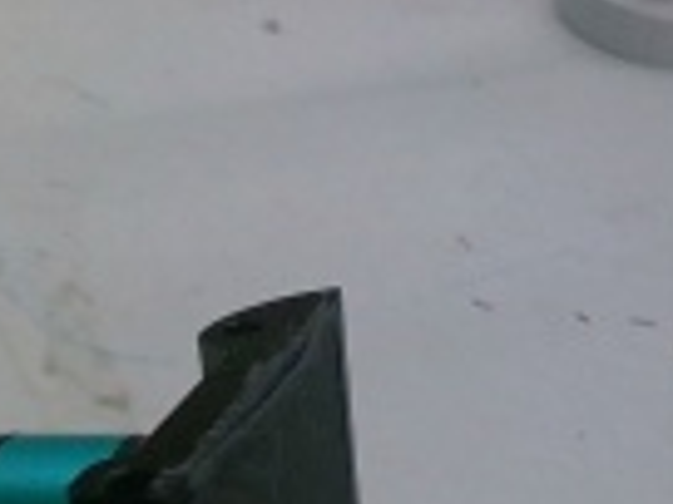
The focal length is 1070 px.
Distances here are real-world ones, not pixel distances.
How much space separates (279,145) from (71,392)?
0.088m

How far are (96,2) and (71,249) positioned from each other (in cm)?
10.4

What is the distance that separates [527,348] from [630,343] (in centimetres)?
2.3

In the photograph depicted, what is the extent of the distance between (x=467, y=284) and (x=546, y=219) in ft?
0.108

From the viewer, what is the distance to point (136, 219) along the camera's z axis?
24.0 cm

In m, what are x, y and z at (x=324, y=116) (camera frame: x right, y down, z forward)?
(-0.002, -0.033, 0.278)

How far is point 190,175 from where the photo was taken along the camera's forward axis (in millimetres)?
253

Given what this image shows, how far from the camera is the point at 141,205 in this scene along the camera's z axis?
244 millimetres

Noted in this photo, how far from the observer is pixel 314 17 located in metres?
0.317

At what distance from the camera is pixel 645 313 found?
8.90 inches

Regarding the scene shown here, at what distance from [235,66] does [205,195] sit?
0.056 m

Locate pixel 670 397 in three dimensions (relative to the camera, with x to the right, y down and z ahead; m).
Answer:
(0.066, 0.029, 0.206)

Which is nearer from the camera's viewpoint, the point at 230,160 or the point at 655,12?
the point at 230,160

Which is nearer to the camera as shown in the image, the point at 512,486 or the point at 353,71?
the point at 512,486

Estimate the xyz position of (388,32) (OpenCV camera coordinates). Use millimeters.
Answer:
(16, -62, 315)

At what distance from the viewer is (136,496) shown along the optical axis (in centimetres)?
7.5

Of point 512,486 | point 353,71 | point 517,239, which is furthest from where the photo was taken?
point 353,71

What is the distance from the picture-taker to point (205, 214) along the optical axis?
243 millimetres

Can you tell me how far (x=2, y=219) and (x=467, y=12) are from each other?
0.155 metres

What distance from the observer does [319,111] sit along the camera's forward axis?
27.9 centimetres

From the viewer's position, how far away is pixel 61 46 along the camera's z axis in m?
0.293

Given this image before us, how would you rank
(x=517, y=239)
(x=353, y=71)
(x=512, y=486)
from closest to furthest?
(x=512, y=486)
(x=517, y=239)
(x=353, y=71)
